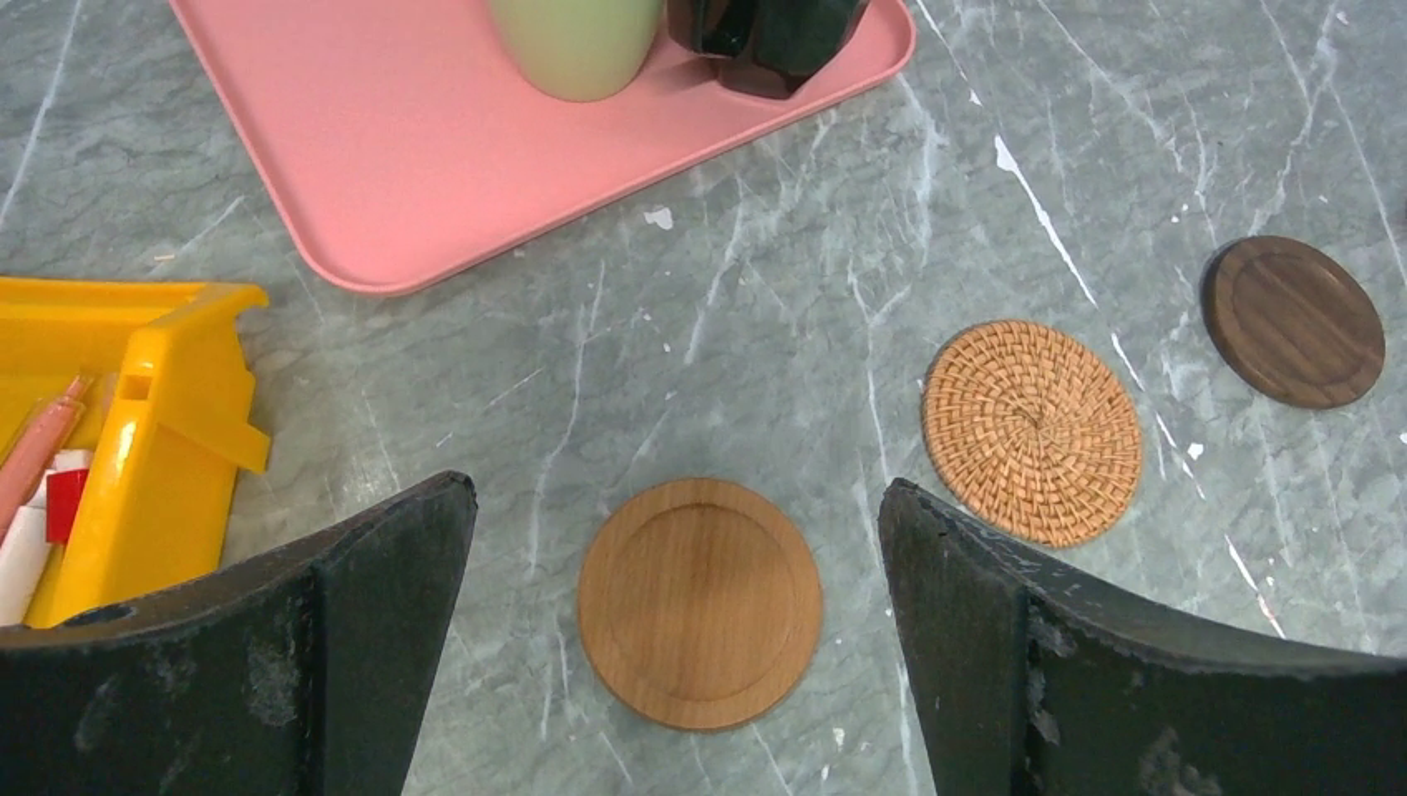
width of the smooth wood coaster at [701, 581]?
8.9 cm
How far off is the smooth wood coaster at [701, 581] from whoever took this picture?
26.4 cm
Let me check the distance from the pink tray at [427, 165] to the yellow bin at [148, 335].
14.5 cm
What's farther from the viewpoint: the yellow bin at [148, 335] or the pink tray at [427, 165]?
The pink tray
